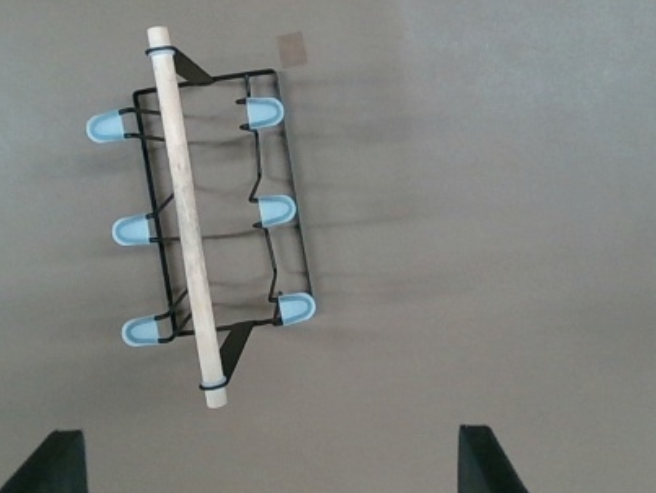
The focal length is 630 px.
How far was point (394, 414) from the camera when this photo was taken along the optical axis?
1.991ft

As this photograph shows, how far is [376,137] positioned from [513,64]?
0.140m

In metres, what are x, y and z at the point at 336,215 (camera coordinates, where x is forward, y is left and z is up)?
(0.579, -0.007, 0.029)

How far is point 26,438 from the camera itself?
605mm

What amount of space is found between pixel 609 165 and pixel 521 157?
0.267 ft

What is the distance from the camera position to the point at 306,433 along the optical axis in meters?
0.608

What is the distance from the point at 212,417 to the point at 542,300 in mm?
328

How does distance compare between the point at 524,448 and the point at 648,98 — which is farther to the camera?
the point at 524,448

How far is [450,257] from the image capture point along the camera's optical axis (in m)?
0.587

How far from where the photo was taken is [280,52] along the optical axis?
557 mm

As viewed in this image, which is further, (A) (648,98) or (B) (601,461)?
(B) (601,461)

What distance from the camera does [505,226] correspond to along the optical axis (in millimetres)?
583

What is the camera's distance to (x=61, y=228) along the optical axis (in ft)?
1.893

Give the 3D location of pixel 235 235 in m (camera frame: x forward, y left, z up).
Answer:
(0.580, 0.085, 0.011)

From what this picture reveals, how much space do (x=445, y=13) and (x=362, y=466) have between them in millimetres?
427

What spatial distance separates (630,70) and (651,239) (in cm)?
15.7

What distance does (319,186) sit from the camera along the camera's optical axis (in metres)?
0.575

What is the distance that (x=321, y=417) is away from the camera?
0.606 meters

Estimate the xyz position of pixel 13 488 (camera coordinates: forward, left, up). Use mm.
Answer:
(125, 61, -47)

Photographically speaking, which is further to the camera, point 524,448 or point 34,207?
point 524,448

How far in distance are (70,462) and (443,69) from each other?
494 millimetres
